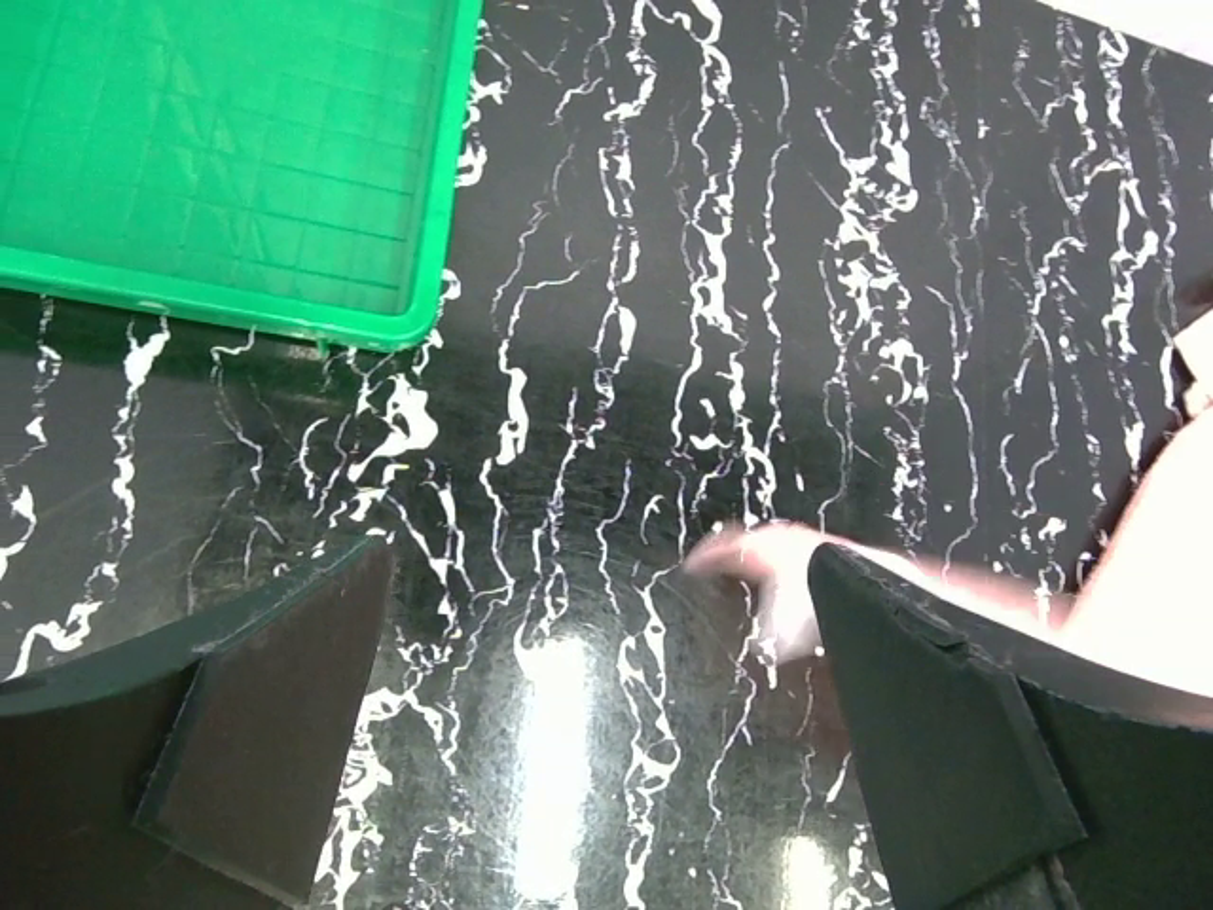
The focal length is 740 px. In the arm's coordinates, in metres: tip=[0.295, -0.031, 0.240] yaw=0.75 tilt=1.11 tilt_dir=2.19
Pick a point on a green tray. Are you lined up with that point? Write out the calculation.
Green tray: at (237, 165)
Spot straight below the gripper: (476, 600)
Offset right in the image ≈ -0.133 m
Offset up in the image ≈ 0.213 m
Image right, in the arm's axes = (cos(yaw), sin(yaw)) = (cos(0.75), sin(0.75)) = (0.732, 0.682)
Image up, in the arm's axes = (-sin(yaw), cos(yaw)) = (-0.682, 0.732)
Move = offset right × image right + offset up × image up = -0.133 × (0.732, 0.682) + 0.213 × (-0.682, 0.732) = (-0.243, 0.065) m
Goal = tip + move = (0.295, -0.031) + (-0.243, 0.065) = (0.052, 0.034) m
Distance to move = √((-0.243)² + 0.065²) = 0.252 m
Lined up (within 0.02 m)? 0.252 ≥ 0.02, so no
